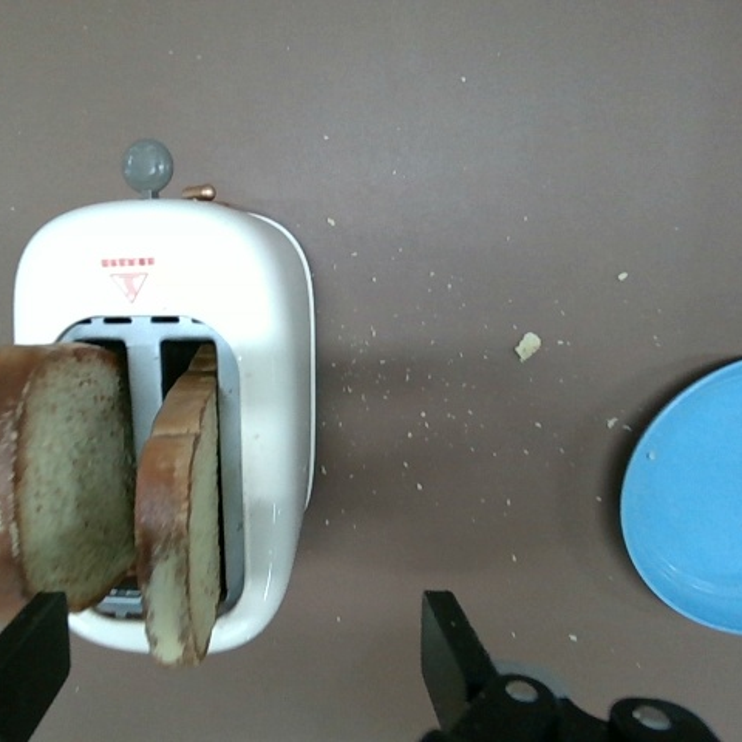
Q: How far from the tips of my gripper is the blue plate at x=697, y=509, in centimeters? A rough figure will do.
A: around 39 centimetres
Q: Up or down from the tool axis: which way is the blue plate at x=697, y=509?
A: down
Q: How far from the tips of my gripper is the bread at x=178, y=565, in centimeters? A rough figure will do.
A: around 5 centimetres
